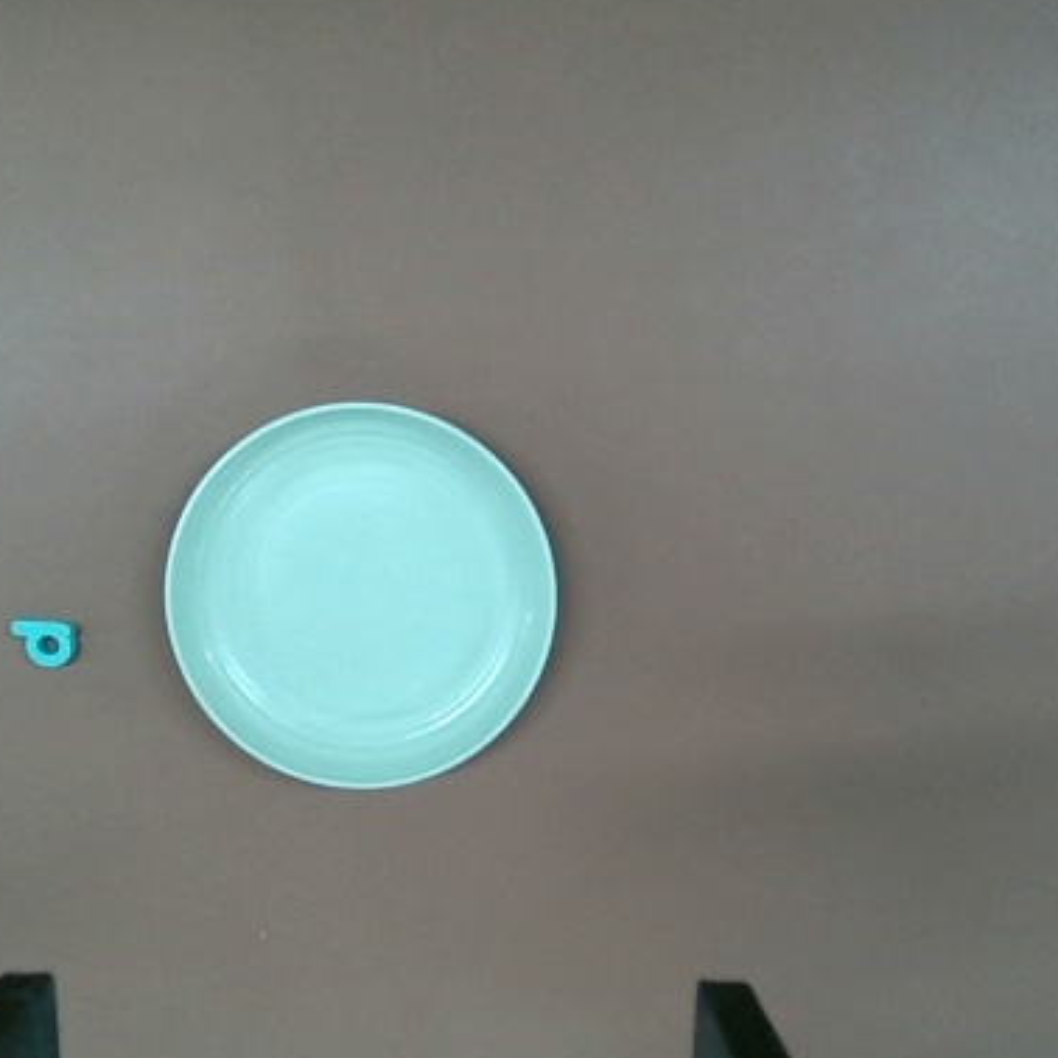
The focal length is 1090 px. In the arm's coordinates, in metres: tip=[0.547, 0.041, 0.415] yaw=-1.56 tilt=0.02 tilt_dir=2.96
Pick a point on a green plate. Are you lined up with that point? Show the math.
Green plate: pixel (359, 572)
Going straight down, the gripper lands at: (432, 620)
Gap right in the picture ≈ -0.038 m
Gap up in the picture ≈ 0.025 m
Picture right, in the arm's axes = (cos(yaw), sin(yaw)) = (cos(-1.56), sin(-1.56)) = (0.011, -1.000)
Picture up, in the arm's axes = (-sin(yaw), cos(yaw)) = (1.000, 0.011)
Move = gap right × picture right + gap up × picture up = -0.038 × (0.011, -1.000) + 0.025 × (1.000, 0.011) = (0.025, 0.038) m
Target = tip + move = (0.547, 0.041) + (0.025, 0.038) = (0.572, 0.079) m
Length of the move = √(0.025² + 0.038²) = 0.045 m
Lined up (within 0.02 m)? 0.045 ≥ 0.02, so no
